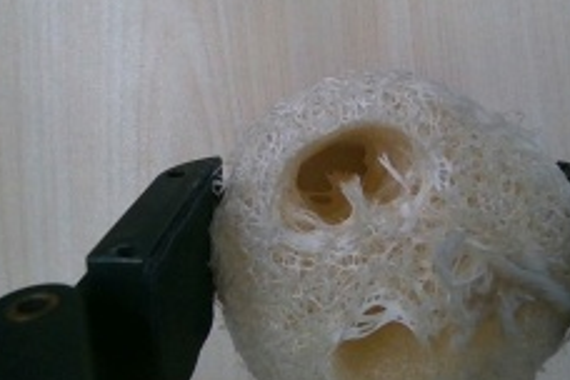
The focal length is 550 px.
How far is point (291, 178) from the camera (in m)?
0.085
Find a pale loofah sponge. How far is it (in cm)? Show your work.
Position in the image: (403, 268)
Endpoints: (241, 151), (540, 364)
Span in the image = √((540 - 241)² + (364 - 151)²) = 367 px
True span ≈ 5.6 cm
Distance = focal length · true span / span in the image = 550 · 5.6 / 367 = 8.4 cm
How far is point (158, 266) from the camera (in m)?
0.069
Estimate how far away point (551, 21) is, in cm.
18.2
